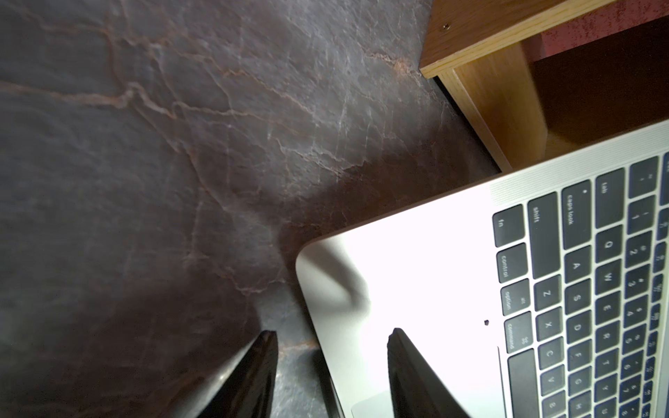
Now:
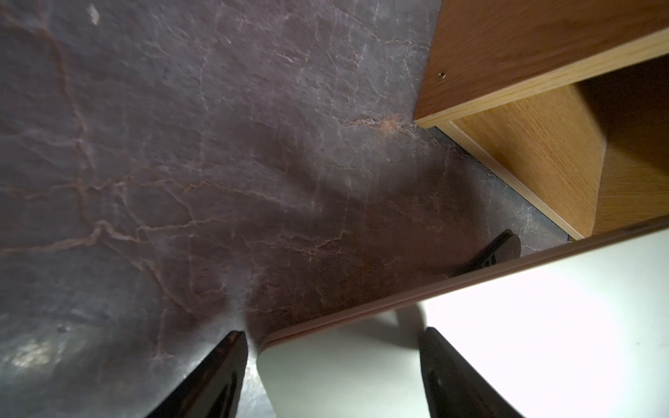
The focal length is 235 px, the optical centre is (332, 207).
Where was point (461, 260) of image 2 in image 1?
hidden
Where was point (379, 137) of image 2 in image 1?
[393, 76]
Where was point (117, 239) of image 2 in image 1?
[152, 109]
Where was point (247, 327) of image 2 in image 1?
[280, 239]
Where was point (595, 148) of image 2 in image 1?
[541, 131]
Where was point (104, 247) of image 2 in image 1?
[136, 115]
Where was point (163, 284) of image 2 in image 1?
[199, 173]
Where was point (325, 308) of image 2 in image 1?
hidden
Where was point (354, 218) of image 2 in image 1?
[373, 149]
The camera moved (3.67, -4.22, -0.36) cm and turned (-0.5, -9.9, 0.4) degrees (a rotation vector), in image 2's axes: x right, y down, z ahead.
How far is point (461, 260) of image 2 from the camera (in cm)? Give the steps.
Same point in image 1: hidden, so can't triangulate
Estimated depth: about 20.0 cm
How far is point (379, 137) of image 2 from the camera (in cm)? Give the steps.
Same point in image 1: (393, 76)
Lens distortion: small, but non-square pixels can throw off triangulation
Estimated depth: about 15.2 cm
